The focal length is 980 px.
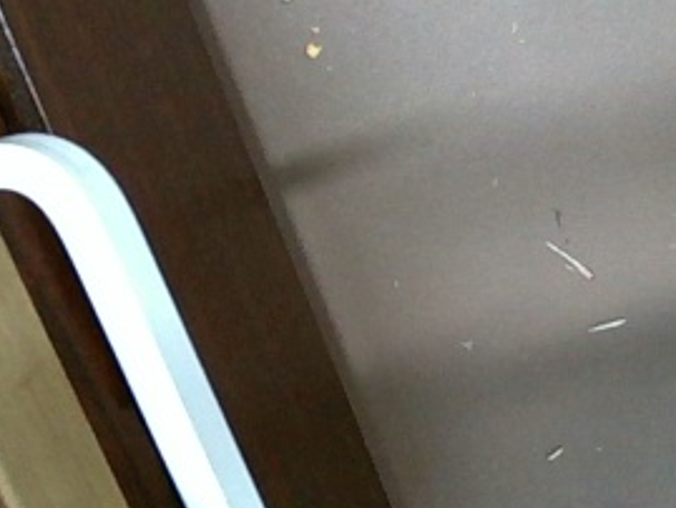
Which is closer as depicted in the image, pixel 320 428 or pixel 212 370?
pixel 212 370

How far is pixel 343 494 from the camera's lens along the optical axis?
0.942 ft

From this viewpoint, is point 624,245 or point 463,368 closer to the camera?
point 624,245

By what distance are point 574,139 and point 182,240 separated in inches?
4.71

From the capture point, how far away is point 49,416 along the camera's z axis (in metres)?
0.174

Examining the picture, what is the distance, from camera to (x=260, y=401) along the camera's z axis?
10.07 inches

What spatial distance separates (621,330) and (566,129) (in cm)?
6.4

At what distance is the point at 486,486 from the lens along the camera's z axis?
0.324 metres

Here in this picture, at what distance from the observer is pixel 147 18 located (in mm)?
257

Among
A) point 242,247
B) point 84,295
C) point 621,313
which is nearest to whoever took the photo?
point 84,295

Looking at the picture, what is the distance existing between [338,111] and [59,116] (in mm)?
112

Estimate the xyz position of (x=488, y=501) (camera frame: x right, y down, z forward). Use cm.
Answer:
(5.0, 8.1, 32.5)

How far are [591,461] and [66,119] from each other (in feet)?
0.651

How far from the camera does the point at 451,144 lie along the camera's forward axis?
292mm

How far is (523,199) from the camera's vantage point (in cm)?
29.2

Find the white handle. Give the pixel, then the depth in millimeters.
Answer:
[164, 373], 157 millimeters

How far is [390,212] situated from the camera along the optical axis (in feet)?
0.994

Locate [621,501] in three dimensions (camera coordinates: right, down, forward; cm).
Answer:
(9.1, 7.9, 31.5)
